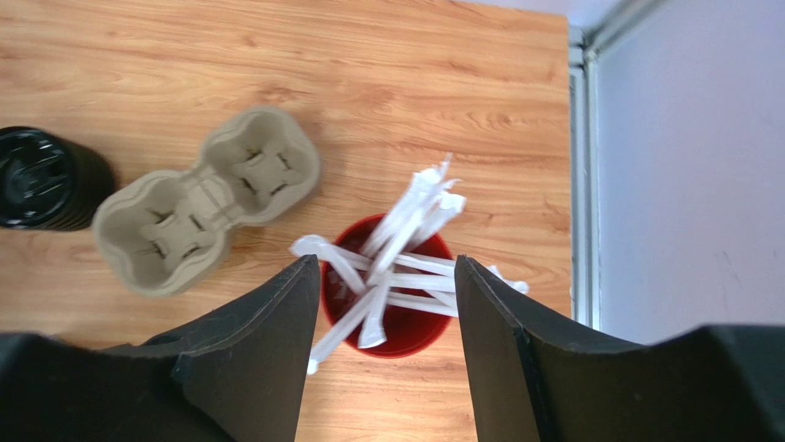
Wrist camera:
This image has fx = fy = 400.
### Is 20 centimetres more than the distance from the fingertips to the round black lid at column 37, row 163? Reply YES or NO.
NO

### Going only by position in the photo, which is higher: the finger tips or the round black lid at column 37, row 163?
the round black lid at column 37, row 163

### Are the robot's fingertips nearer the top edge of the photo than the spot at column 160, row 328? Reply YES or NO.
YES

